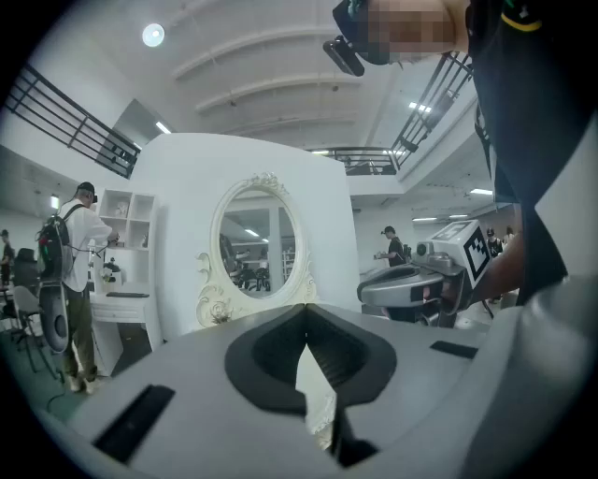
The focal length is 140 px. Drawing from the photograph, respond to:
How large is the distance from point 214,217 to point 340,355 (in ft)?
2.045

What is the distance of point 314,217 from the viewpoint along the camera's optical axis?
1087 mm

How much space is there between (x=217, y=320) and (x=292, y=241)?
0.594 m

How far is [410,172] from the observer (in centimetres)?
255.3

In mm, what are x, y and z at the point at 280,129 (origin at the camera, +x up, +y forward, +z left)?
(3826, 4261, 670)

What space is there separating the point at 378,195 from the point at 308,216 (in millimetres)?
2748

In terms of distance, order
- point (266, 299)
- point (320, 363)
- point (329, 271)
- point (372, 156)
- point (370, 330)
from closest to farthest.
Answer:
point (370, 330) → point (320, 363) → point (266, 299) → point (329, 271) → point (372, 156)

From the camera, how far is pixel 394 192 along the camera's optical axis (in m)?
2.844

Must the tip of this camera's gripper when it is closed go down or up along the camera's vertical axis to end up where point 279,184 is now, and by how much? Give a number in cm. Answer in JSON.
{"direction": "up", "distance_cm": 36.1}

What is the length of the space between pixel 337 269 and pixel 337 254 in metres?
0.124

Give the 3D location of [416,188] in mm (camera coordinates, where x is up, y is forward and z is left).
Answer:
(1173, 2709, -2783)

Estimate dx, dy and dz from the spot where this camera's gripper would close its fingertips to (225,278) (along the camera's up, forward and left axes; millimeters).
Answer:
(-115, 422, 314)

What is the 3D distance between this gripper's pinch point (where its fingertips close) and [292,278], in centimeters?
71.9

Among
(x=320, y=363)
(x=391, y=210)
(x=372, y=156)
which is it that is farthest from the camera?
(x=391, y=210)

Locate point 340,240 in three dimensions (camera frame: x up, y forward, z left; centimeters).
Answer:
(-2.7, 111.9, -33.2)

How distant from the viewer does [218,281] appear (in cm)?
51.3

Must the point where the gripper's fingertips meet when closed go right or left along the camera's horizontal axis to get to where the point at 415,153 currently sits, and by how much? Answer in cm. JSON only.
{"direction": "right", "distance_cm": 257.0}

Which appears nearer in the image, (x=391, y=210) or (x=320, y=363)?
(x=320, y=363)

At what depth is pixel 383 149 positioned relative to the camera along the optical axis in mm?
3081

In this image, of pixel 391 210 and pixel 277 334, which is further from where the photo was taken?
pixel 391 210

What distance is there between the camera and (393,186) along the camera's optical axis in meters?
2.865

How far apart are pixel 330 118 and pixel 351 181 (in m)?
2.741

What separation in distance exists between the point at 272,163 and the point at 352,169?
8.794ft

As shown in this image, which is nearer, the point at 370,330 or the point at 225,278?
the point at 370,330

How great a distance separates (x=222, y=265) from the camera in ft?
1.742

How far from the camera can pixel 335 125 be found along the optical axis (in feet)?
12.962

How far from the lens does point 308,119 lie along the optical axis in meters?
3.873
